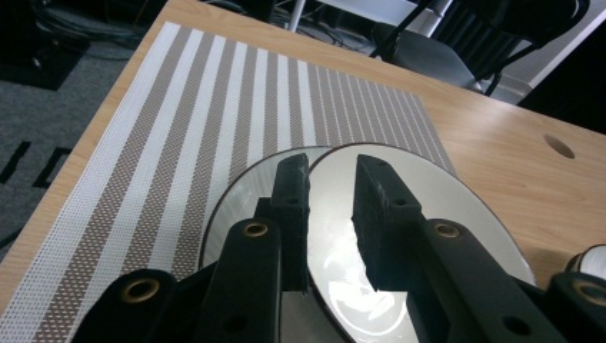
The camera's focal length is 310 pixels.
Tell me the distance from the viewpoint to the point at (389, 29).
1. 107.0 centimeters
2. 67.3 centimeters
1
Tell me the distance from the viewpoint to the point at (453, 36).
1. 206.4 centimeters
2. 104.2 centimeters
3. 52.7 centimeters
1
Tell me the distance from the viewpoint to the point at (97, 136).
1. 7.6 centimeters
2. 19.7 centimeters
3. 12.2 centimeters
2
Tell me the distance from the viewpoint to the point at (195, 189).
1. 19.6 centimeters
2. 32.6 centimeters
1
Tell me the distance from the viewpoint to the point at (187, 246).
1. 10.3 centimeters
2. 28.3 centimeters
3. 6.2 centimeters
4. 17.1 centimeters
4
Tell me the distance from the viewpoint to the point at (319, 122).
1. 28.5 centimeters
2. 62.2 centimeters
1
